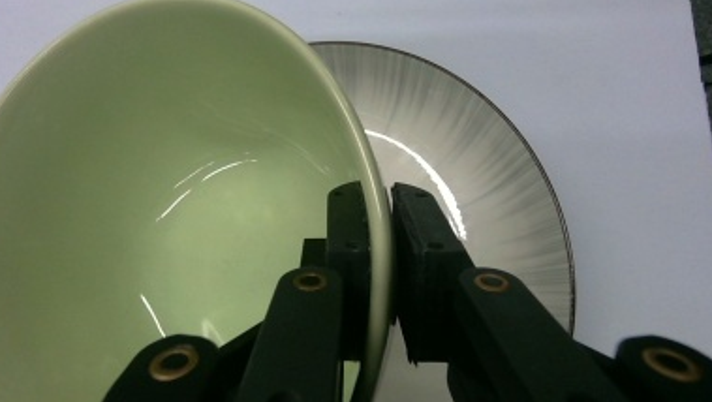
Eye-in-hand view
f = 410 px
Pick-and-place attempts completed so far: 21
If I'm looking through this camera, how far away is the plate at <481, 164> in cm?
14.9 cm
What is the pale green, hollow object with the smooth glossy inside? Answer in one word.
Bowl
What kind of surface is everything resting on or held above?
A plain white surface
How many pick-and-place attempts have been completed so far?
21 attempts
What's the camera depth reading for the spot at <151, 200> in cm?
17.0 cm
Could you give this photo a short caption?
Gripper holding a bowl over a plate
